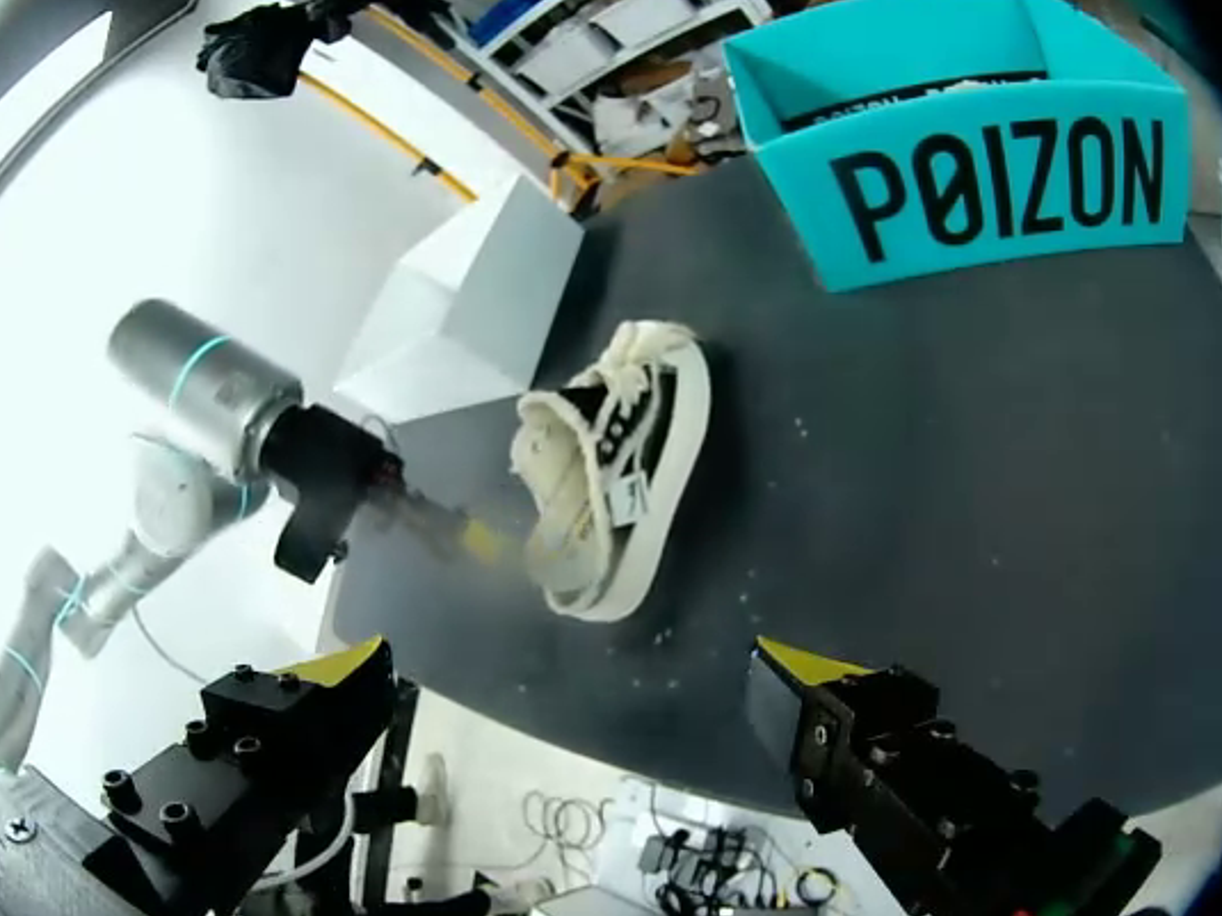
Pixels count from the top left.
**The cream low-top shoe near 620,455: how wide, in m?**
0.142 m

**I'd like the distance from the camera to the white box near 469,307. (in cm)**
52.1 cm

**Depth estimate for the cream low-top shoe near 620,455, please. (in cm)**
34.3 cm

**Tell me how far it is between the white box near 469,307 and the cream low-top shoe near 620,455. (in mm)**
296 mm

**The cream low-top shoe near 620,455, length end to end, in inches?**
9.4 in

